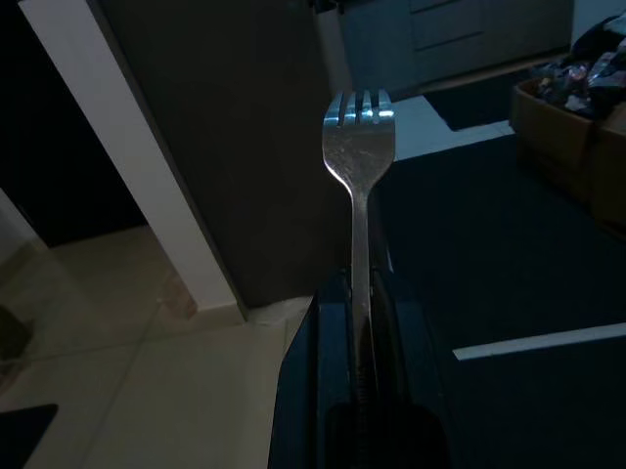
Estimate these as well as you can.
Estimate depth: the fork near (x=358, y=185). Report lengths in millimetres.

127 mm

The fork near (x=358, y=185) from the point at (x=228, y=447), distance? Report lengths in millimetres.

942 mm

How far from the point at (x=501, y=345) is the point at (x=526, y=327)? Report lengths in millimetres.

79 mm

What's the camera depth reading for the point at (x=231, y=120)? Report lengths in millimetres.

939 mm

